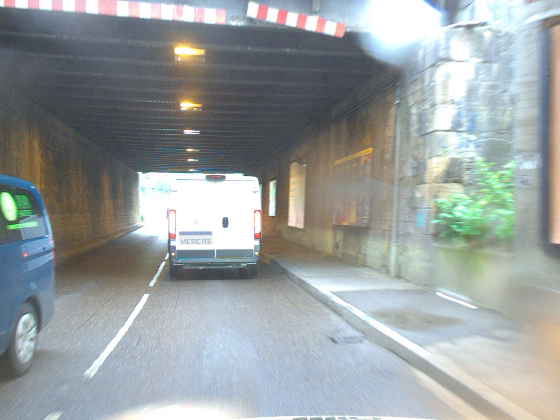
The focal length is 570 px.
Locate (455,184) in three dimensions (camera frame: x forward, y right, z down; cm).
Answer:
(978, 307, -43)

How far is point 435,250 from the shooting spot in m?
9.64

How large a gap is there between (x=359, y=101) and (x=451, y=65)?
475 cm

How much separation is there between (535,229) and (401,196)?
4.51 metres

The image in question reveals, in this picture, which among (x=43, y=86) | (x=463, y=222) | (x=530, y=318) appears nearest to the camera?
(x=530, y=318)

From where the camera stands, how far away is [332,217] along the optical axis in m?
17.2

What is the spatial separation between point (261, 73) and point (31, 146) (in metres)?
7.50

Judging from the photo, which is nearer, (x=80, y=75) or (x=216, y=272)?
(x=216, y=272)

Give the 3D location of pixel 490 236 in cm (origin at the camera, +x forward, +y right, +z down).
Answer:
(879, 332, 40)

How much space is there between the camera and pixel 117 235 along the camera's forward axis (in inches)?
1211

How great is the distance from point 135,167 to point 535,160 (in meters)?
37.8

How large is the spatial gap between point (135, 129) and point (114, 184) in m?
11.1

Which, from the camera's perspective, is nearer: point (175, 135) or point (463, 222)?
point (463, 222)

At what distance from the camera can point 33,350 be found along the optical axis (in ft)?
17.9

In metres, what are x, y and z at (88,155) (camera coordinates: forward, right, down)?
(25.19, -8.39, -2.26)

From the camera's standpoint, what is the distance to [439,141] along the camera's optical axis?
969 cm

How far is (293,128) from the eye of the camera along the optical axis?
22493 millimetres

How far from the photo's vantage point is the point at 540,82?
692 cm

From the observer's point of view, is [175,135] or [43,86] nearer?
[43,86]

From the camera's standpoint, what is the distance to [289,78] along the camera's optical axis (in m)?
14.9

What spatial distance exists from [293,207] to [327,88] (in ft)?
30.4

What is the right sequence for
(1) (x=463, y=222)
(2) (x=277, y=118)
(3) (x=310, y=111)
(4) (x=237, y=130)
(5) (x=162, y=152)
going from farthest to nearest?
1. (5) (x=162, y=152)
2. (4) (x=237, y=130)
3. (2) (x=277, y=118)
4. (3) (x=310, y=111)
5. (1) (x=463, y=222)

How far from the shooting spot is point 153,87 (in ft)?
51.7
